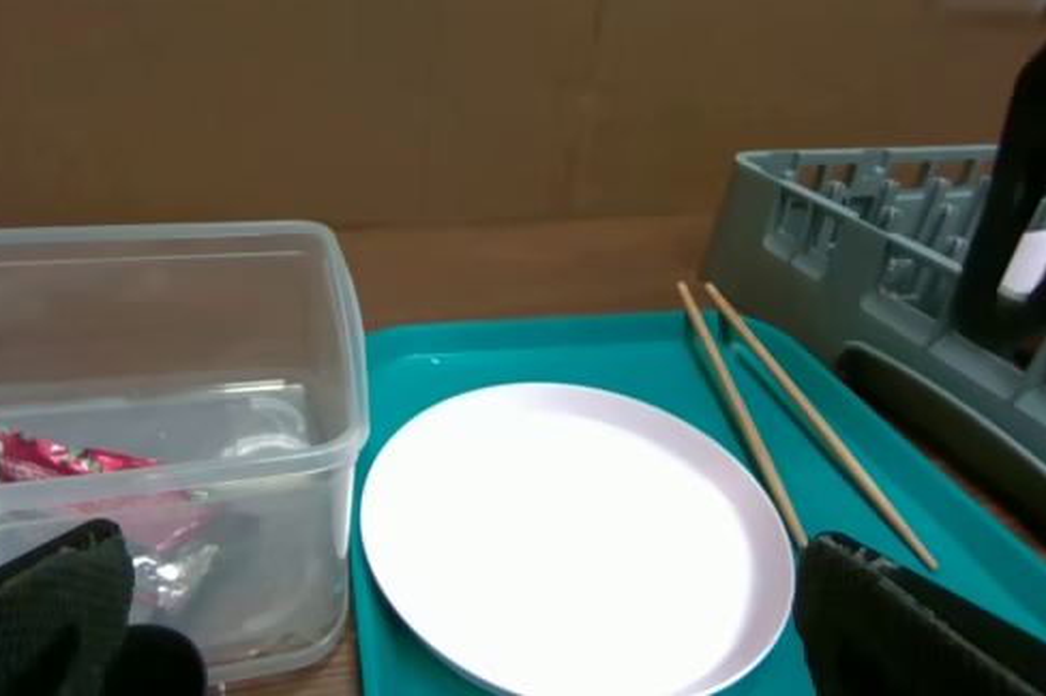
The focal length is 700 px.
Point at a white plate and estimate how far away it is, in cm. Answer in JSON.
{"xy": [581, 557], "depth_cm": 30.7}
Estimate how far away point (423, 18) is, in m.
0.55
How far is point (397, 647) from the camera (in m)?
0.27
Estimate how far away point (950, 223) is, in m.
0.60
